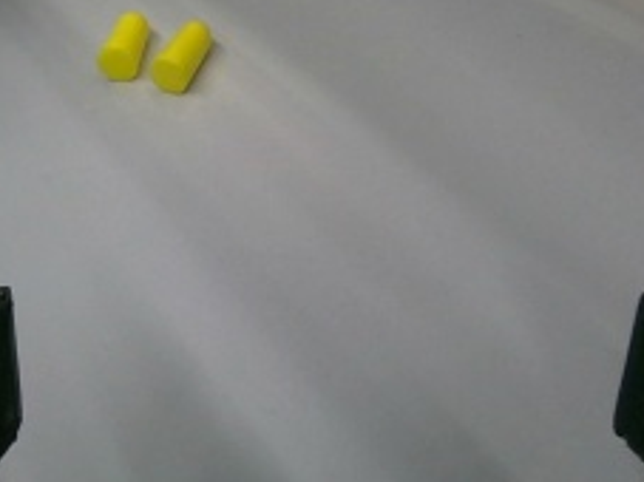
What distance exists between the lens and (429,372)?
13.4cm

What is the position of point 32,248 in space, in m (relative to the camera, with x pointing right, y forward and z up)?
(-0.077, 0.157, -0.002)

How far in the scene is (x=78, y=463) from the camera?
0.12 metres

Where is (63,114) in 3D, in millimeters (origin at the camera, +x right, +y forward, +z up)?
(-81, 186, 39)

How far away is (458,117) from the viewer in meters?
0.18

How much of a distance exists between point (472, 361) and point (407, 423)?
2.0 centimetres

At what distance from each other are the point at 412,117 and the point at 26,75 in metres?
0.13

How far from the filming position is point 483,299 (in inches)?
5.66

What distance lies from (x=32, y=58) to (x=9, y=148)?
0.04m

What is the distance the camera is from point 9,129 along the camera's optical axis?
18.4 centimetres

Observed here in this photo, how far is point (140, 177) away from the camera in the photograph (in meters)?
0.17

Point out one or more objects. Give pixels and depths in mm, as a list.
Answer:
- cylinders (185, 60): 184 mm

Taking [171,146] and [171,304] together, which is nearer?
[171,304]

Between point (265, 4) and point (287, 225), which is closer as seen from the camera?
point (287, 225)

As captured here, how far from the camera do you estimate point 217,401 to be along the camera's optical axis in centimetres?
13.1

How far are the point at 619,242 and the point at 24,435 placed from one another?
14.2cm

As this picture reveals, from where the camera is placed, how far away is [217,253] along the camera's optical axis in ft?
0.50

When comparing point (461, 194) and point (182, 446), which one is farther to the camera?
point (461, 194)
